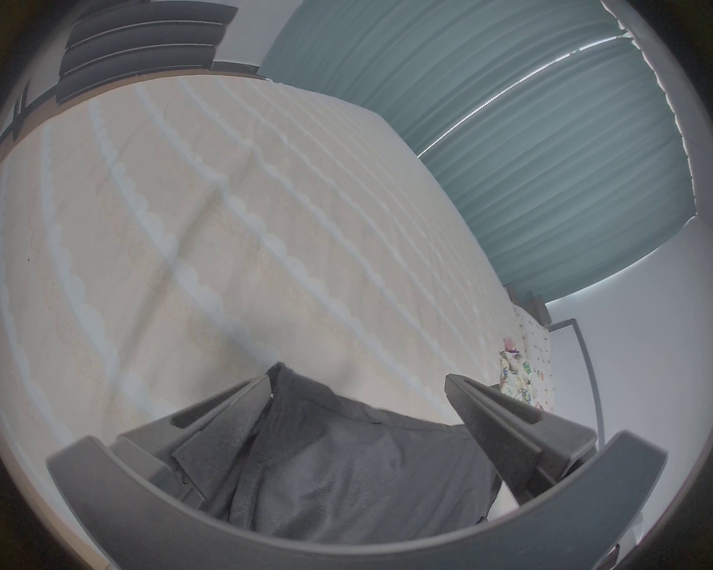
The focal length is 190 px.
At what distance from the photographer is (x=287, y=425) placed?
113 millimetres

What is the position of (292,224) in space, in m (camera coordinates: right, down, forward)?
(-0.068, -0.065, 0.198)

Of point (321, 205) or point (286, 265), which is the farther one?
point (321, 205)

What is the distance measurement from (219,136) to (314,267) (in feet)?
0.710

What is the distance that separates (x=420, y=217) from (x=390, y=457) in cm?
48.8

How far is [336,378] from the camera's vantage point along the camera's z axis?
16.5 cm

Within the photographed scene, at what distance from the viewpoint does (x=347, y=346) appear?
0.609 ft

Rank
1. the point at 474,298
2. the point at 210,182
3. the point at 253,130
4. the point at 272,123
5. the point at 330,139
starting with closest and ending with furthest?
the point at 210,182 < the point at 253,130 < the point at 272,123 < the point at 330,139 < the point at 474,298

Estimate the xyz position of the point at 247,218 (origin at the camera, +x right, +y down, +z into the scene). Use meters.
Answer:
(-0.103, -0.064, 0.165)

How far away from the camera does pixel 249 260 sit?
6.00 inches

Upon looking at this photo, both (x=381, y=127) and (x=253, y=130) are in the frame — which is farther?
(x=381, y=127)

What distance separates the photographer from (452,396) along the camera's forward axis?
83mm

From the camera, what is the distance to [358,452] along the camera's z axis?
133 mm

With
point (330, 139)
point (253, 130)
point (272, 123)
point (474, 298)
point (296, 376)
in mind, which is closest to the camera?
point (296, 376)

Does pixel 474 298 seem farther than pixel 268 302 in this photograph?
Yes

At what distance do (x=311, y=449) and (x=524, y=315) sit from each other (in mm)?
1563

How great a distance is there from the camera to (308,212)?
220mm

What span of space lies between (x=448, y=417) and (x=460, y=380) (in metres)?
0.248

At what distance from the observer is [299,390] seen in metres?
0.124

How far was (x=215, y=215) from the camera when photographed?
143mm

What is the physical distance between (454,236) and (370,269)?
54.3cm

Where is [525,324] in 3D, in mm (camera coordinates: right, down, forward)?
(1143, 269, 1022)

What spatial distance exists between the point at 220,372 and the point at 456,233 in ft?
2.712
